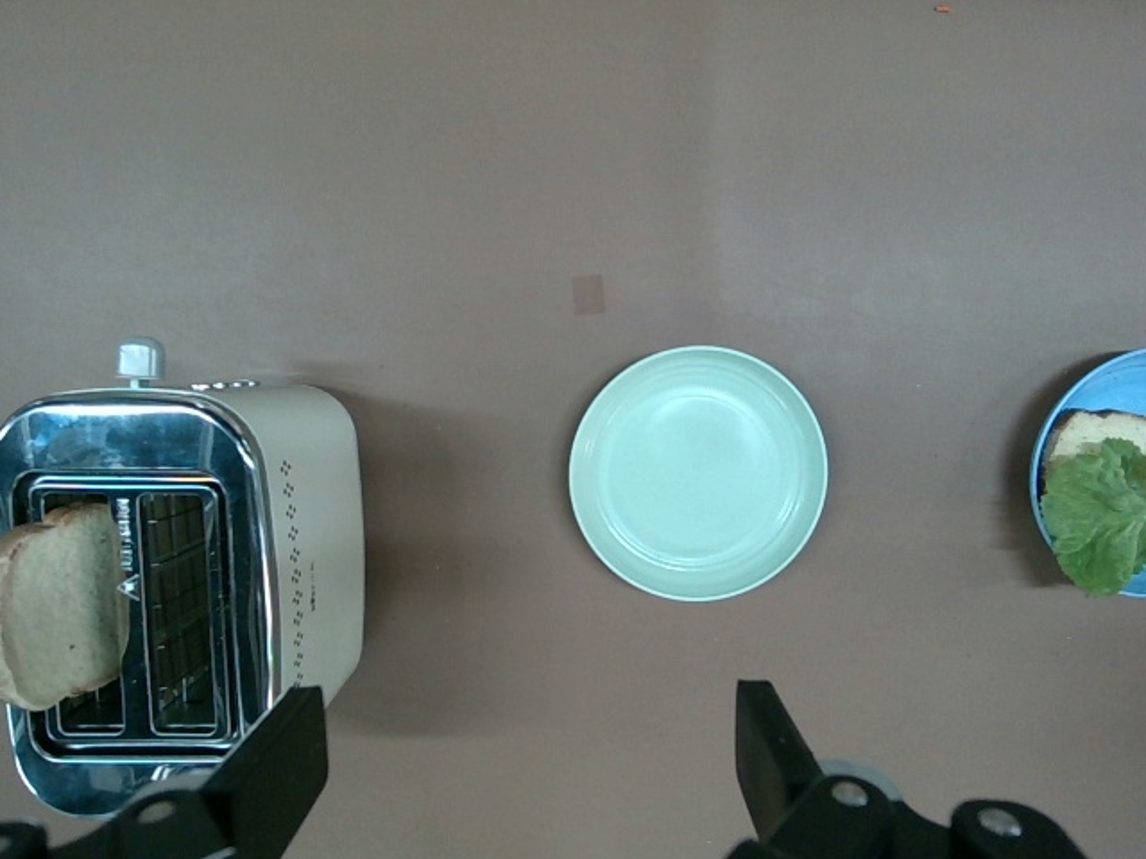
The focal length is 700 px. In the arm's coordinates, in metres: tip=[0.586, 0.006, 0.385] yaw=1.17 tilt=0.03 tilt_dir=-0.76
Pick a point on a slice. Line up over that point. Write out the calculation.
Slice: pixel (63, 598)
Going straight down, the gripper lands at: (571, 460)
Gap right in the image: about -0.270 m
Gap up in the image: about -0.043 m
Image right, in the arm's axes = (cos(yaw), sin(yaw)) = (cos(1.17), sin(1.17)) = (0.390, 0.921)
Image up, in the arm's axes = (-sin(yaw), cos(yaw)) = (-0.921, 0.390)
Move = gap right * image right + gap up * image up = -0.270 * (0.390, 0.921) + (-0.043) * (-0.921, 0.390) = (-0.066, -0.265) m
Goal = tip + move = (0.586, 0.006) + (-0.066, -0.265) = (0.520, -0.259) m
Length of the move = sqrt((-0.066)^2 + (-0.265)^2) = 0.273 m
Lined up before the move (within 0.02 m)? 0.273 >= 0.02, so no
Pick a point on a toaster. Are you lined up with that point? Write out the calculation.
Toaster: pixel (307, 518)
Going straight down, the gripper lands at: (571, 460)
Gap right in the image: about -0.164 m
Gap up in the image: about -0.017 m
Image right, in the arm's axes = (cos(yaw), sin(yaw)) = (cos(1.17), sin(1.17)) = (0.390, 0.921)
Image up, in the arm's axes = (-sin(yaw), cos(yaw)) = (-0.921, 0.390)
Move = gap right * image right + gap up * image up = -0.164 * (0.390, 0.921) + (-0.017) * (-0.921, 0.390) = (-0.048, -0.158) m
Goal = tip + move = (0.586, 0.006) + (-0.048, -0.158) = (0.538, -0.152) m
Length of the move = sqrt((-0.048)^2 + (-0.158)^2) = 0.165 m
Lined up (within 0.02 m)? 0.165 >= 0.02, so no
